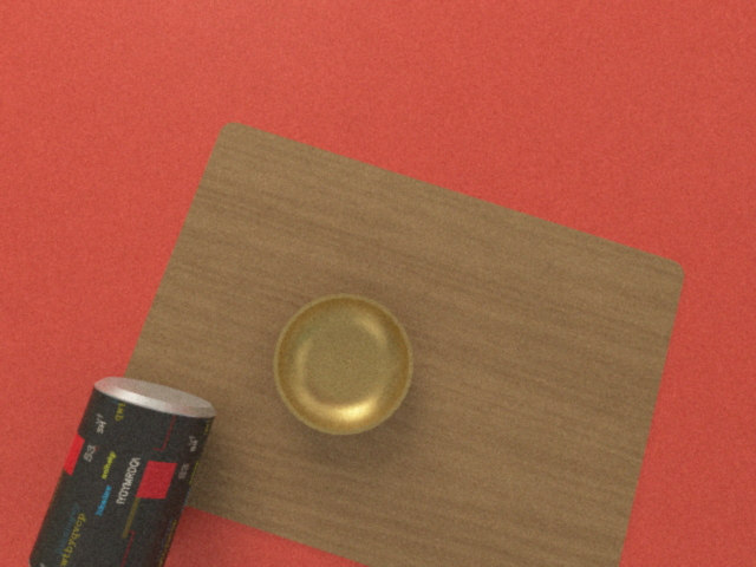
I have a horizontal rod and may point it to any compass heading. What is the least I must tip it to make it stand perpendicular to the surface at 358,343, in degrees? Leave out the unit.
90
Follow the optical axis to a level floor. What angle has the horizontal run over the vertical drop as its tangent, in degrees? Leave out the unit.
9
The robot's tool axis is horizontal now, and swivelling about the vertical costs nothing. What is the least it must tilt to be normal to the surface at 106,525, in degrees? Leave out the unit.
75
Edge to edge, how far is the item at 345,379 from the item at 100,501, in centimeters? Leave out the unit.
4.2
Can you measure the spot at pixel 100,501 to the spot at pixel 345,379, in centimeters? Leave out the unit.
16.1
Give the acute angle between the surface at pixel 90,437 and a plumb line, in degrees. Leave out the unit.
61
